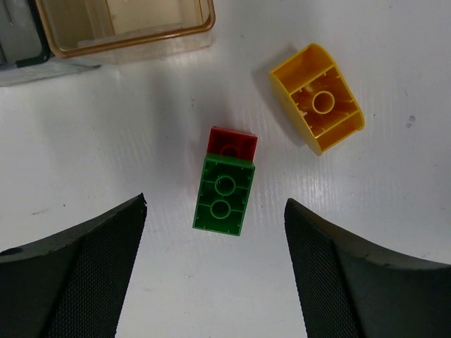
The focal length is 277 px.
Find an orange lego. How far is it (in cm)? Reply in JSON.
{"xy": [317, 98], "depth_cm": 16.7}
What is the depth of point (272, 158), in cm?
21.0
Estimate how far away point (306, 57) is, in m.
0.17
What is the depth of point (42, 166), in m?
0.21
